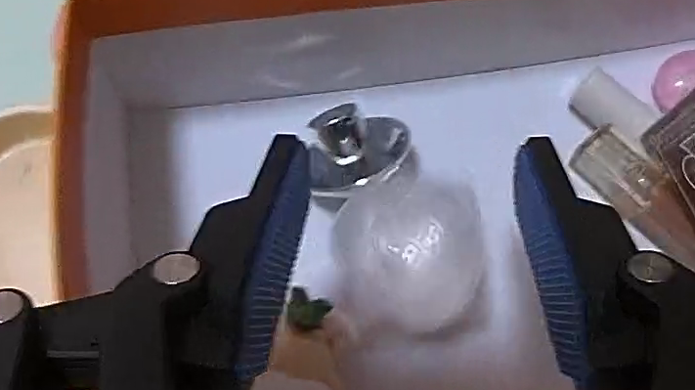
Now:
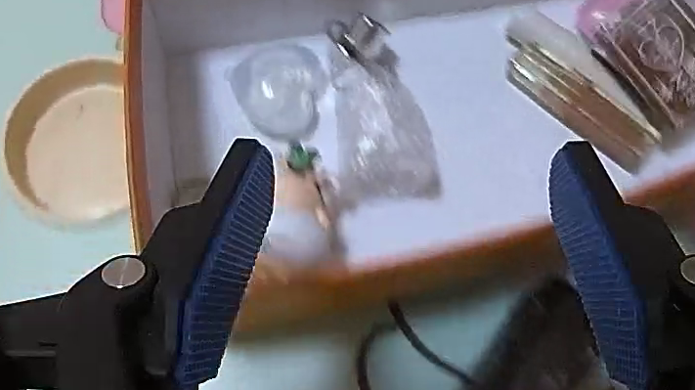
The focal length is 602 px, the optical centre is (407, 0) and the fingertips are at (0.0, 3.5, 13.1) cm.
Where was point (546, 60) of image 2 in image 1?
[618, 145]
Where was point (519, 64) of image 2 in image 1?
[585, 149]
